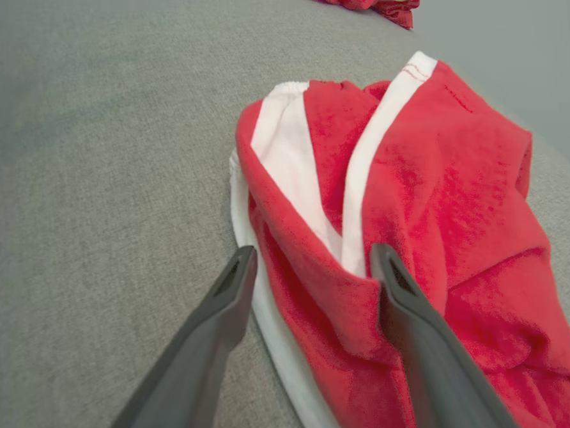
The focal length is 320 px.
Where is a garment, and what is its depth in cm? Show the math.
Location: (382, 164)
Edges: (257, 317), (549, 244)
Size in the image = sqrt((549 - 257)^2 + (317 - 244)^2) = 301 px
Physical size ≈ 12.2 cm
Distance = focal length * physical size / size in the image = 320 * 12.2 / 301 = 13.0 cm
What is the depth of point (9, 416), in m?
0.105
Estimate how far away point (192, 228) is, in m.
0.154
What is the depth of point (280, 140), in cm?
14.5
